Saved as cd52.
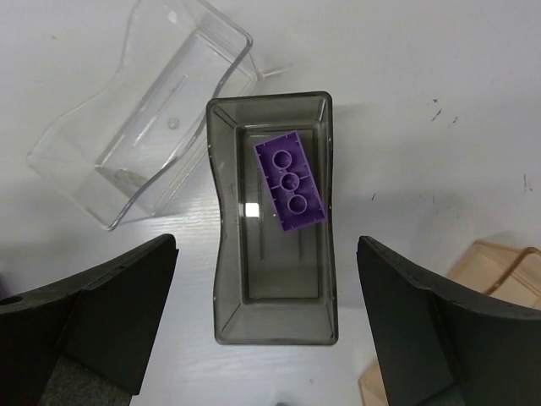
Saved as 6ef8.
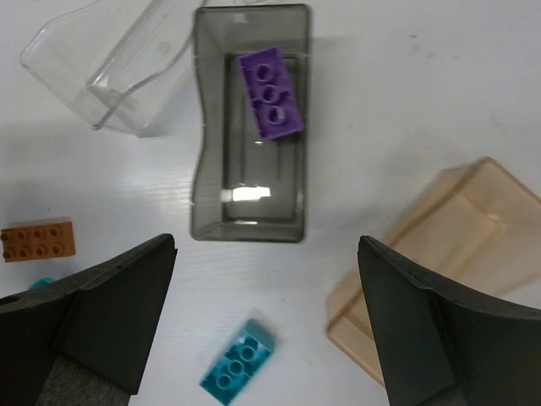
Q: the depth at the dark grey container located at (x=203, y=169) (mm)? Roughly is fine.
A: approximately 239 millimetres
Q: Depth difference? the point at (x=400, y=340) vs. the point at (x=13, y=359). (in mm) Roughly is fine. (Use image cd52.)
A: approximately 35 millimetres
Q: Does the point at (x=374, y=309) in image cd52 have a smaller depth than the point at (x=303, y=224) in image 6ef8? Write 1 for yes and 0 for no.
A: 1
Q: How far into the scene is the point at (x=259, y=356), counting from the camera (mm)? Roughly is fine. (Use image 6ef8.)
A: approximately 277 millimetres
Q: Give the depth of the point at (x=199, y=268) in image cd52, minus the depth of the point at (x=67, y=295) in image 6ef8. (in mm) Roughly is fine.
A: 202 millimetres
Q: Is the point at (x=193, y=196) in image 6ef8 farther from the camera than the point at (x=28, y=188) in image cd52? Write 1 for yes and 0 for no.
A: 0
